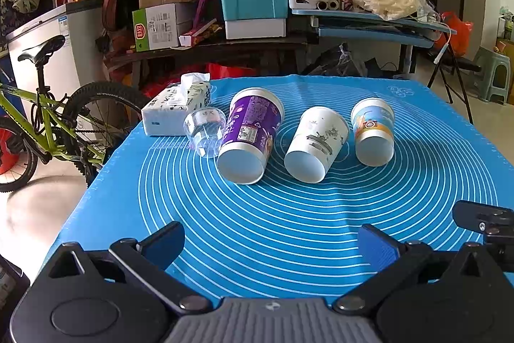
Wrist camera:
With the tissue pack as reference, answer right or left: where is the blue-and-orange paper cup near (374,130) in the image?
Right.
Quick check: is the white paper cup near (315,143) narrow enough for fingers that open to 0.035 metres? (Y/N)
N.
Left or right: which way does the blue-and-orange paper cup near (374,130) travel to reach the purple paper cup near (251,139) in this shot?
Left.
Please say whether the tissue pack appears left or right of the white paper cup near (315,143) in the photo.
Left.
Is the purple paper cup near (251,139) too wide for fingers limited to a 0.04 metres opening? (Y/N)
Y.
